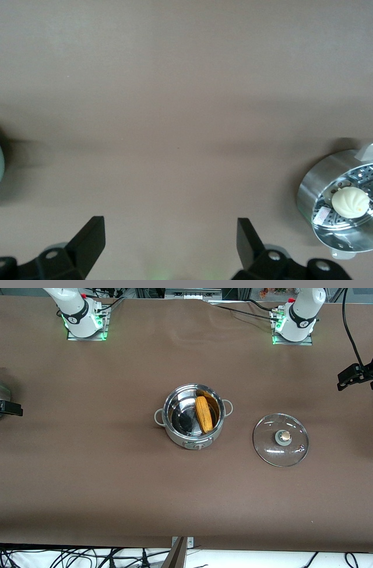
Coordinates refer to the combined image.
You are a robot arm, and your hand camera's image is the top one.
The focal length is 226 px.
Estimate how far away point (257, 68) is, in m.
0.47
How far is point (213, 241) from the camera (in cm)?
62.9
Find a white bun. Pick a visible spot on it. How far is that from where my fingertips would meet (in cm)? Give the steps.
Where the fingertips would meet: at (173, 223), depth ~ 16.4 cm
White bun: at (350, 201), depth ~ 53.4 cm
Forward = object depth - fingertip depth = 53.4 - 16.4 = 37.0 cm
Right of the fingertips ~ 39.9 cm
Down from the fingertips ~ 8.5 cm
Total distance = sqrt(forward**2 + right**2 + down**2) = sqrt(37.0**2 + 39.9**2 + 8.5**2) = 55.1 cm
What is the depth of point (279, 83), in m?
0.48
